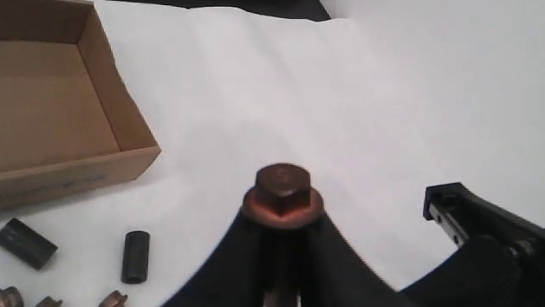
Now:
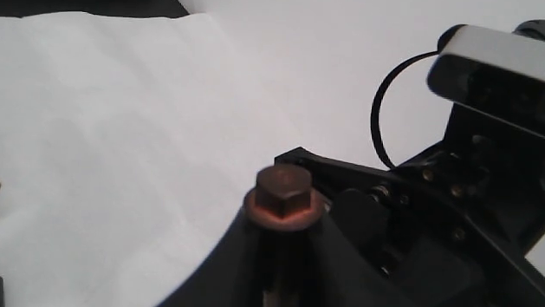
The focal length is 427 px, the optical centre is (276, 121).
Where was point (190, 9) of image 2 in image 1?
[332, 14]
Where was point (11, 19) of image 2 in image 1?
[179, 9]
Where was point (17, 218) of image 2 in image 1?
[167, 184]
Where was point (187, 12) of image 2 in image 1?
[329, 16]
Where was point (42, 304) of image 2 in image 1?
[177, 267]
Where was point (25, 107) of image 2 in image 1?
[183, 87]
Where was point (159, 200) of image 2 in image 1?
hidden
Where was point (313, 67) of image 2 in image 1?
[458, 80]
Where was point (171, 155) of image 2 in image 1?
[301, 151]
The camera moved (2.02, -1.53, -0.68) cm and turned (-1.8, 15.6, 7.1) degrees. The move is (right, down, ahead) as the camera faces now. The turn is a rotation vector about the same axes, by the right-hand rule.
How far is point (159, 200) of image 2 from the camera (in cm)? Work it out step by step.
Same point in image 1: hidden, so can't triangulate
Depth ≈ 44.8 cm
